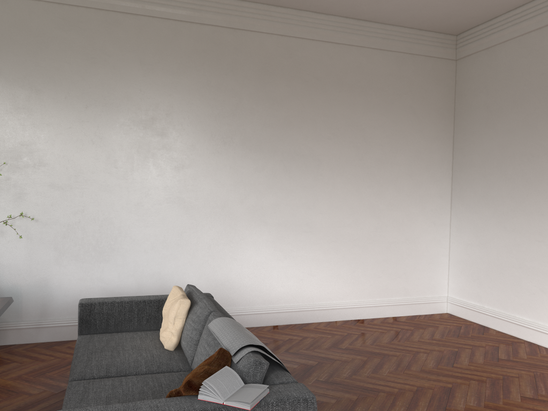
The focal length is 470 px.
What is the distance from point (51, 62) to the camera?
509 centimetres

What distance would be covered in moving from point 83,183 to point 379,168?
3.76m

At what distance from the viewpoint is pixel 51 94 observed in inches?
201

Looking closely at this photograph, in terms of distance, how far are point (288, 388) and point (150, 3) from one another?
4649 millimetres

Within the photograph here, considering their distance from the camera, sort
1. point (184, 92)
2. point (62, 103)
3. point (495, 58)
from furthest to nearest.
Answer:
point (495, 58) > point (184, 92) > point (62, 103)

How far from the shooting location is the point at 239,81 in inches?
227

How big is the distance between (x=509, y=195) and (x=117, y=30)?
505cm

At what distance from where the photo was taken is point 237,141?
5.80m

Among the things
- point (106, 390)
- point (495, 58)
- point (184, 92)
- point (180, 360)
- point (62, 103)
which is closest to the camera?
point (106, 390)

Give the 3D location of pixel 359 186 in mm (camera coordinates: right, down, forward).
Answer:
(1156, -395, 6388)

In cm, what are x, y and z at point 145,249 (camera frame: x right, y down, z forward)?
(-148, 39, 550)

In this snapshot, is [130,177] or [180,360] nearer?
[180,360]

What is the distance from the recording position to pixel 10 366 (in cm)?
441

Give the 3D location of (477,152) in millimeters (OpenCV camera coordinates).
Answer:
(2751, -852, 6410)

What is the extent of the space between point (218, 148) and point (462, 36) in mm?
3829

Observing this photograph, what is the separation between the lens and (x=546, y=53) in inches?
213

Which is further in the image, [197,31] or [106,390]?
[197,31]

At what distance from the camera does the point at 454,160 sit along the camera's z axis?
6.83 meters

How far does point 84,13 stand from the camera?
5173 millimetres

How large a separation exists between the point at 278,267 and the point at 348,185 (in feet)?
4.70

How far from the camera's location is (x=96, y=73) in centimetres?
524

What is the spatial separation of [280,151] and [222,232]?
1.25 m
